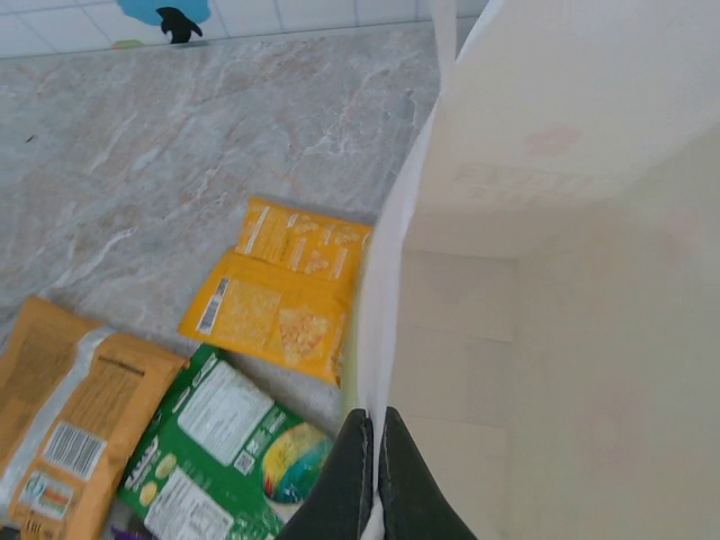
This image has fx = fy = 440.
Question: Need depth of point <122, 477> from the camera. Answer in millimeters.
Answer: About 346 mm.

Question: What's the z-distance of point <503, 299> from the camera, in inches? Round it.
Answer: Looks like 13 in.

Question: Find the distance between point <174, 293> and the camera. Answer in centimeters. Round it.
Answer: It's roughly 39 cm from the lens.

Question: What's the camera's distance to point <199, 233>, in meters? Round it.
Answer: I'd estimate 0.40 m.

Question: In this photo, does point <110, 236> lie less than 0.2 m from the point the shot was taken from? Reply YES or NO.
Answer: NO.

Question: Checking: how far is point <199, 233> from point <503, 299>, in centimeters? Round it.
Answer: About 27 cm, straight-line.

